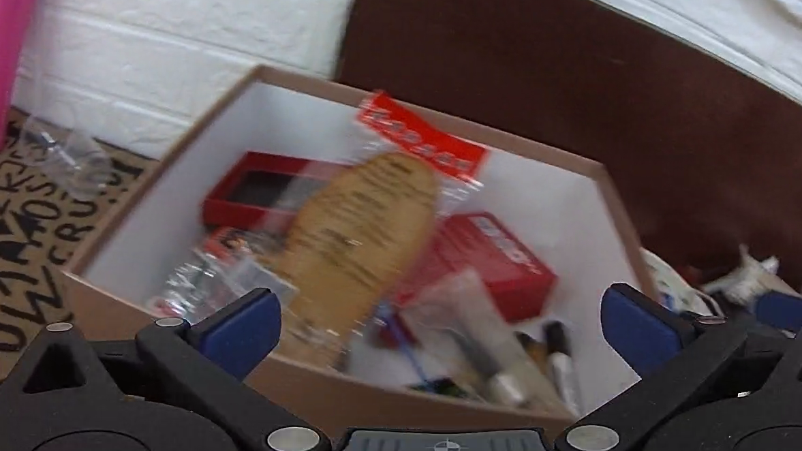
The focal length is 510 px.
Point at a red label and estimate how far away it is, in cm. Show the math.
Location: (454, 157)
Edge pixels: (362, 105), (478, 168)
Apparent size = sqrt((478 - 362)**2 + (168 - 105)**2) = 132 px
True size ~ 10.2 cm
Distance from the camera = focal length * true size / apparent size = 510 * 10.2 / 132 = 39.4 cm
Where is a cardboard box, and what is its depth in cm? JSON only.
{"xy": [560, 200], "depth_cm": 43.5}
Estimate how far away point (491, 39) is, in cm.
38.2
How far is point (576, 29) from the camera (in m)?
0.376
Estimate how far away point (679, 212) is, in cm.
45.5
